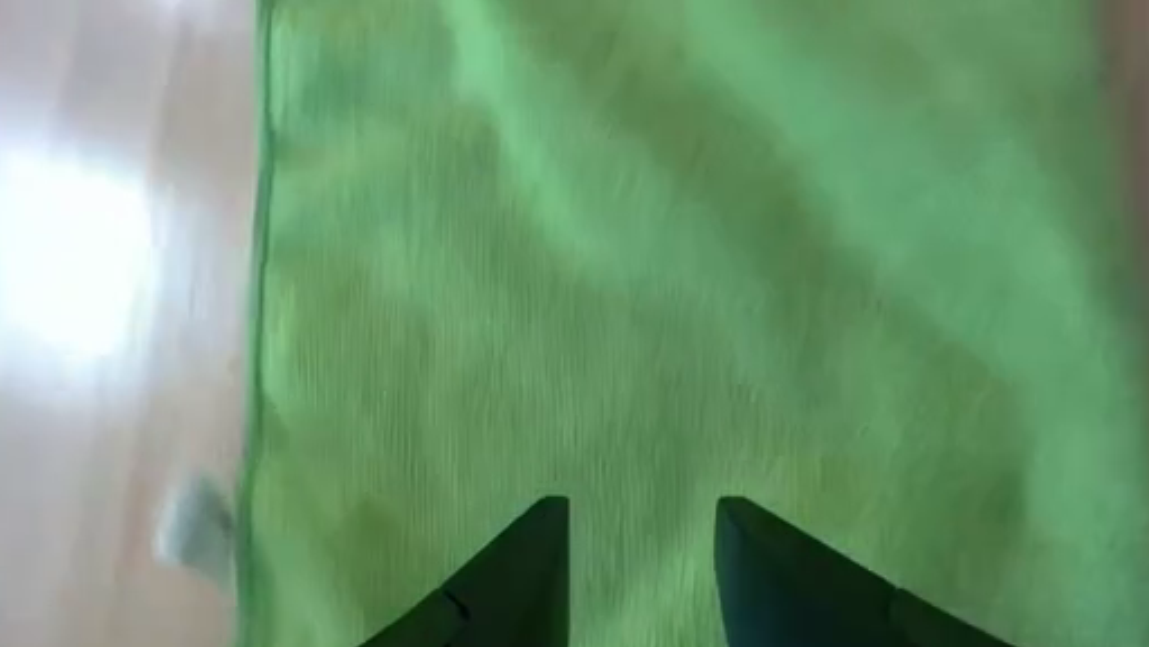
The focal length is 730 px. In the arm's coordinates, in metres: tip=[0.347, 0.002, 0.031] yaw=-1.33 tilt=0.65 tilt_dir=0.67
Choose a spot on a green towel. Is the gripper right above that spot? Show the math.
Green towel: at (694, 288)
Spot straight below the gripper: (701, 544)
Error right in the image ≈ 0.001 m
Error up in the image ≈ 0.055 m
Image right, in the arm's axes = (cos(yaw), sin(yaw)) = (cos(-1.33), sin(-1.33)) = (0.238, -0.971)
Image up, in the arm's axes = (-sin(yaw), cos(yaw)) = (0.971, 0.238)
Move = error right × image right + error up × image up = 0.001 × (0.238, -0.971) + 0.055 × (0.971, 0.238) = (0.054, 0.012) m
Target = tip + move = (0.347, 0.002) + (0.054, 0.012) = (0.401, 0.014) m
Length of the move = √(0.054² + 0.012²) = 0.055 m
Lined up (within 0.02 m)? 0.055 ≥ 0.02, so no
